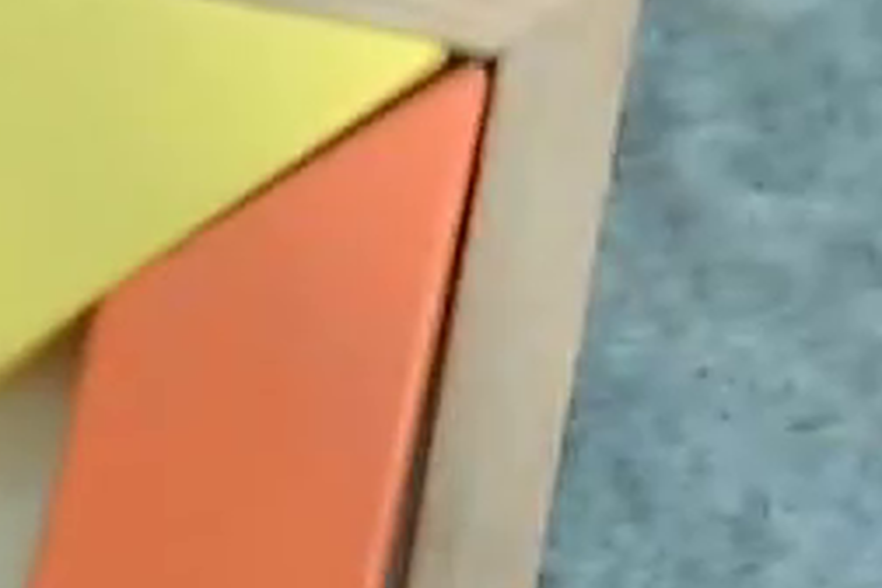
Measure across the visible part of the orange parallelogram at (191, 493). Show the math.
True size ≈ 2.5 cm
Opposite edges: (63, 465), (394, 539)
Size in pixels = sqrt((394 - 63)^2 + (539 - 465)^2) = 339 px
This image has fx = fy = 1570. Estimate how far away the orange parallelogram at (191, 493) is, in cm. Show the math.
Depth = focal length * true size / size in pixels = 1570 * 2.5 / 339 = 11.6 cm
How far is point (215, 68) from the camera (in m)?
0.12
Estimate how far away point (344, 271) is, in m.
0.12
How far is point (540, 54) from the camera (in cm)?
12.0
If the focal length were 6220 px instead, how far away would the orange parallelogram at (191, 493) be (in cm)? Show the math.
Depth = focal length * true size / size in pixels = 6220 * 2.5 / 339 = 45.9 cm
